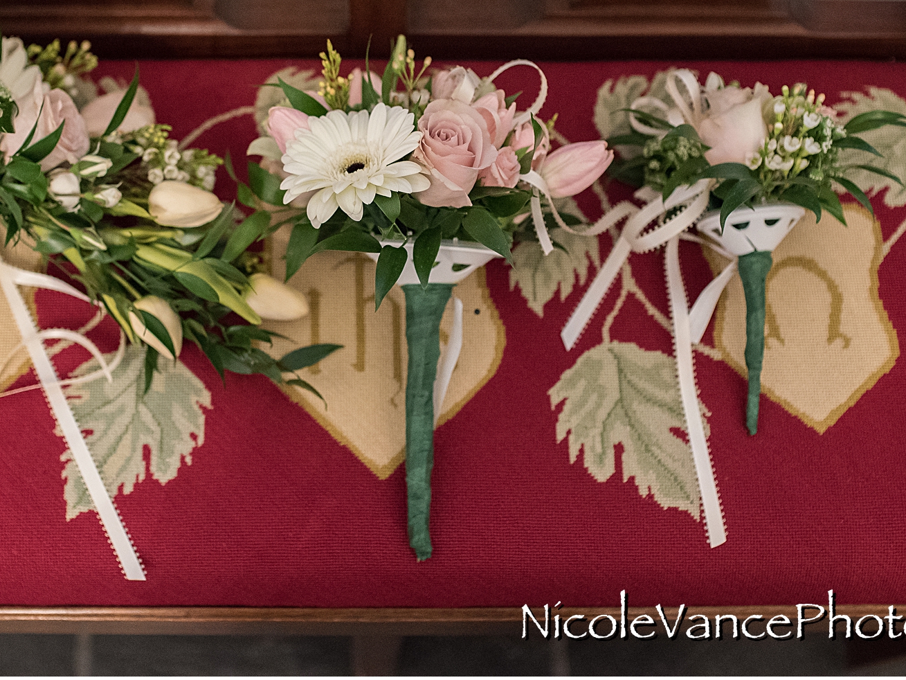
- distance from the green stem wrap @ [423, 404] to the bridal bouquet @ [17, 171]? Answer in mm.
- 271 mm
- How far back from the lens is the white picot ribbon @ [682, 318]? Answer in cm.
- 71.4 cm
